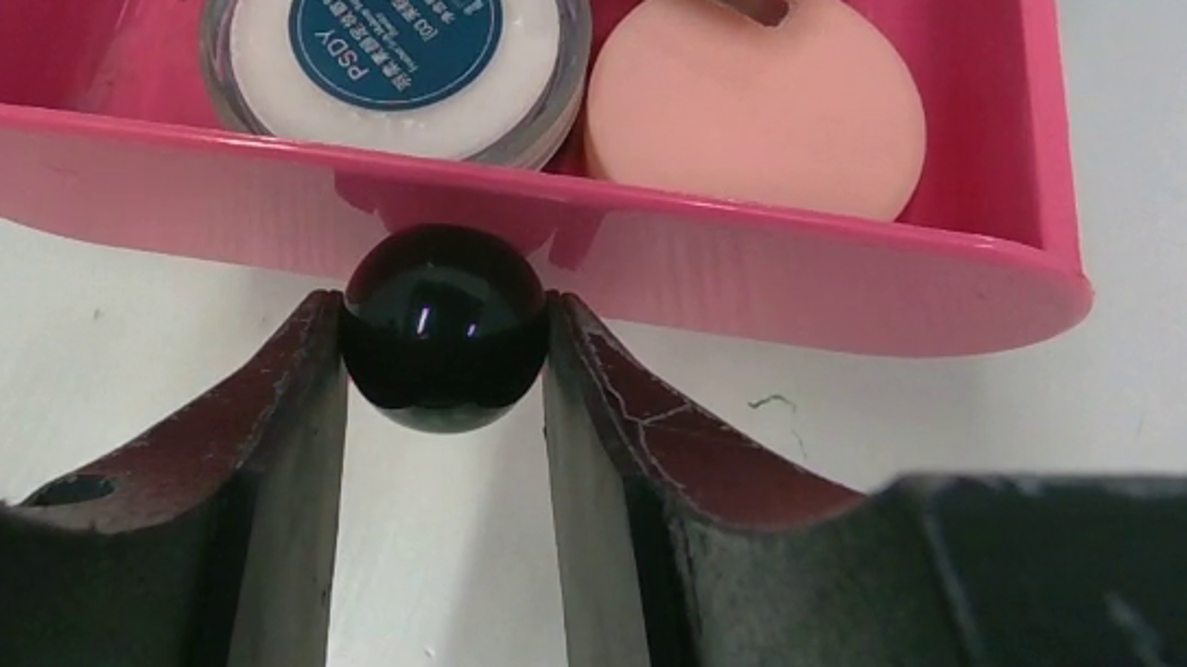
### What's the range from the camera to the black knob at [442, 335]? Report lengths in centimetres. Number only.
12.3

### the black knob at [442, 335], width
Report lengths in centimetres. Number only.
2.8

